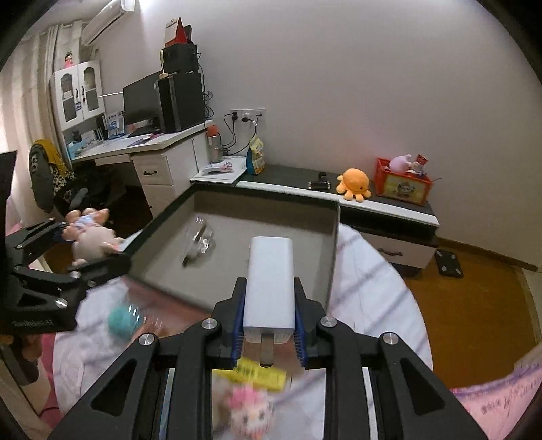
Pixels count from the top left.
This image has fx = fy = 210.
Operator: Say the depth of the white charger block. Round it. Answer in a sentence.
Robot: The image puts the white charger block at a depth of 9 cm.
Operator: Not the length, the width: how wide is the white charger block? Round it. Answer in a sentence.
Robot: The white charger block measures 2 cm across.
